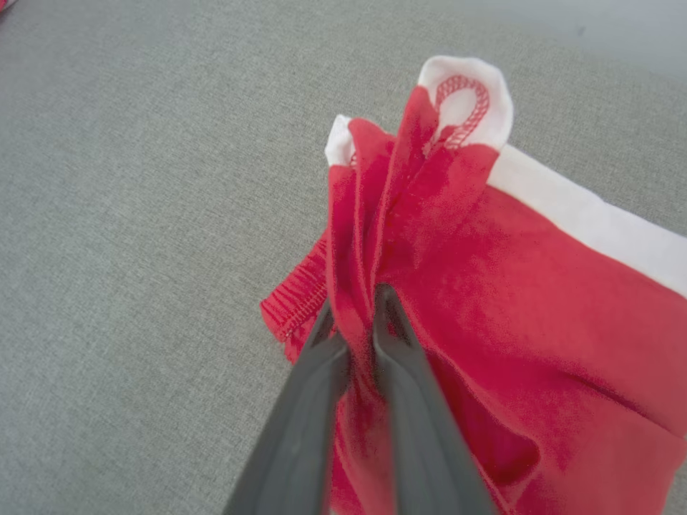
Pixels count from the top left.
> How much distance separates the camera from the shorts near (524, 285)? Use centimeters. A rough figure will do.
14
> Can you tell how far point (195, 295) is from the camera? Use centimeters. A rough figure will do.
18
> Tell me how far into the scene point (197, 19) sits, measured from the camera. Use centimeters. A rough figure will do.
24
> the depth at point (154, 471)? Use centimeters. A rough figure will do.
16
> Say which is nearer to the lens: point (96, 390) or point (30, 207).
point (96, 390)
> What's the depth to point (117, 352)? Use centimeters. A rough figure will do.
18
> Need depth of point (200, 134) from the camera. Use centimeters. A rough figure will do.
21
